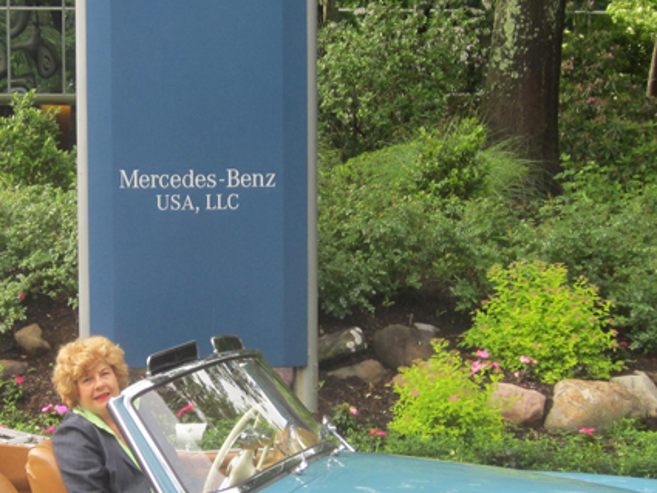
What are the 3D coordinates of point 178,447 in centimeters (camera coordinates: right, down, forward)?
(-44, 60, 380)

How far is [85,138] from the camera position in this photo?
23.4ft

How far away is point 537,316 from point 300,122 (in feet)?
8.51

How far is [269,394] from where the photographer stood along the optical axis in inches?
172

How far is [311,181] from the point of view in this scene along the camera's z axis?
731 centimetres

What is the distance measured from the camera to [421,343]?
30.2 ft

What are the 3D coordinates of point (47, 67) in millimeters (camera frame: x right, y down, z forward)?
(-6395, -4097, 29143)

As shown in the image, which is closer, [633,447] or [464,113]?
[633,447]

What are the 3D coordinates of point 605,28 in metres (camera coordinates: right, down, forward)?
(3.40, -2.70, 16.79)

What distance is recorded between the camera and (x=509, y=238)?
10.2 m

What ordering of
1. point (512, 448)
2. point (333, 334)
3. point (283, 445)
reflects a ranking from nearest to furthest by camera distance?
point (283, 445), point (512, 448), point (333, 334)

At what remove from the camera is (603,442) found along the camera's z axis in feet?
27.0

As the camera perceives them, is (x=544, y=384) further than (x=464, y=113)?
No

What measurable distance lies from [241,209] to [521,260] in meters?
3.23

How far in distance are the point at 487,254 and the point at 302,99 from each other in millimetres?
3021

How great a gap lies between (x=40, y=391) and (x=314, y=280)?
243 centimetres

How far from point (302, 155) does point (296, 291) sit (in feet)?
2.48

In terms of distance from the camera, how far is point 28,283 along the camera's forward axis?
9347mm

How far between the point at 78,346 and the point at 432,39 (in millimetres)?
11162

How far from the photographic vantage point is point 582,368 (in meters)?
8.94

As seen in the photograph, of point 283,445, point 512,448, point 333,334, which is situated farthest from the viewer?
point 333,334

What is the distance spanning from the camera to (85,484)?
12.6ft
